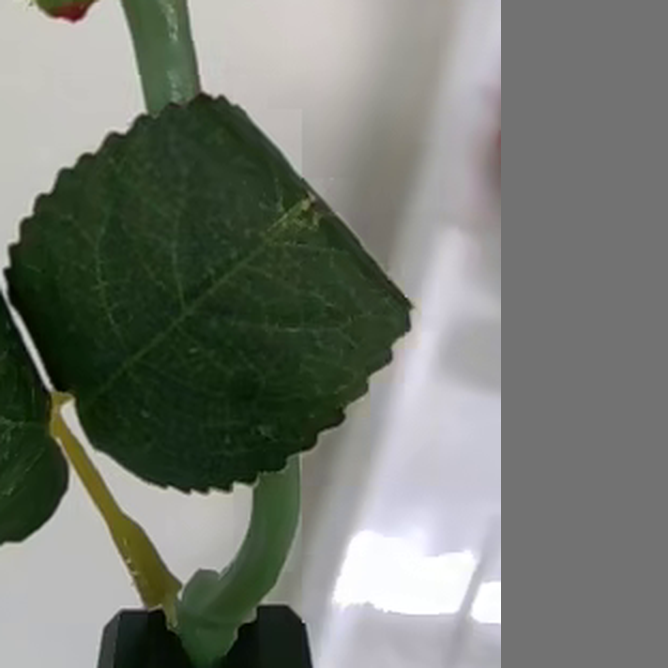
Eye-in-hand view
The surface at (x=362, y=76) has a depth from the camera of 11 inches.
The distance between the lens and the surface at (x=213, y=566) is 14 inches.
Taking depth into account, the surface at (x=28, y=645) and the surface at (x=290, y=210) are 13 inches apart.
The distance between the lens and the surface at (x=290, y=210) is 3 inches.
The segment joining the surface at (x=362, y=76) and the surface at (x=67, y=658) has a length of 10 inches.
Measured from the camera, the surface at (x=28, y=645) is 14 inches away.
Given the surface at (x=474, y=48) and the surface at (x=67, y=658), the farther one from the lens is the surface at (x=67, y=658).
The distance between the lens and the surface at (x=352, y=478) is 14 inches.
